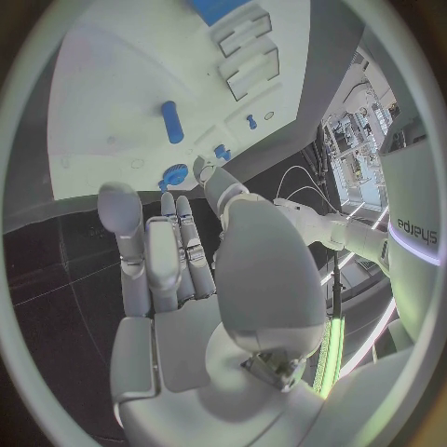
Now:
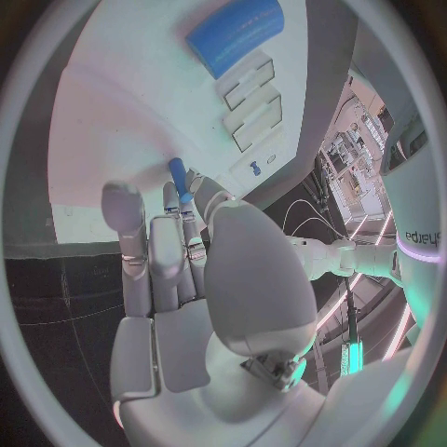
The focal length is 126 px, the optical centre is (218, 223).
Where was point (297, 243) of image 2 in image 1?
[290, 207]
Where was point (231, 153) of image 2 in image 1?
[226, 101]
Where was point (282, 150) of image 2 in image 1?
[281, 109]
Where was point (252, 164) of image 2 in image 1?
[249, 117]
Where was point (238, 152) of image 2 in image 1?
[233, 101]
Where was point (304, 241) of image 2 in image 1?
[297, 206]
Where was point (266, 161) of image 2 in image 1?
[263, 117]
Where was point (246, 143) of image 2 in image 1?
[241, 93]
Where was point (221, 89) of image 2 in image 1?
[215, 37]
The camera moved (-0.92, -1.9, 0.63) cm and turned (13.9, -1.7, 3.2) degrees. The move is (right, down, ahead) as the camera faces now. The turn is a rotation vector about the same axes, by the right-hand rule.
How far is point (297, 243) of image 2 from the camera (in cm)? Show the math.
Match in image 1: (290, 207)
Lens distortion: too large to triangulate
Estimated depth ≈ 32.2 cm
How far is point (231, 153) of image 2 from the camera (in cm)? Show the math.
Match in image 1: (226, 101)
Lens distortion: too large to triangulate
Estimated depth ≈ 17.9 cm
